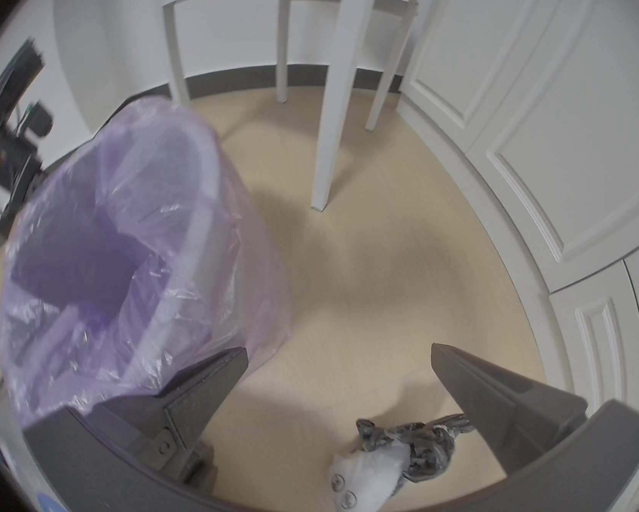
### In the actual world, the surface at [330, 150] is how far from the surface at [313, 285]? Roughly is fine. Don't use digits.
two hundred six millimetres

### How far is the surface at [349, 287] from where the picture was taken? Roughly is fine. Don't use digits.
three hundred twenty-four millimetres

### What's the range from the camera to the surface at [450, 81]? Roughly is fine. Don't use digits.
three hundred fifty-eight millimetres

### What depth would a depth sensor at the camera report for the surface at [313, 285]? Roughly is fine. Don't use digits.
three hundred twenty-one millimetres

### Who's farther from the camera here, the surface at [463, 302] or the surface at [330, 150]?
the surface at [463, 302]

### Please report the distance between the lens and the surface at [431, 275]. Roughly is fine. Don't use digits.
three hundred forty-three millimetres

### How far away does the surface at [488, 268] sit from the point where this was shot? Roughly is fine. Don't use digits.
three hundred fifty-nine millimetres

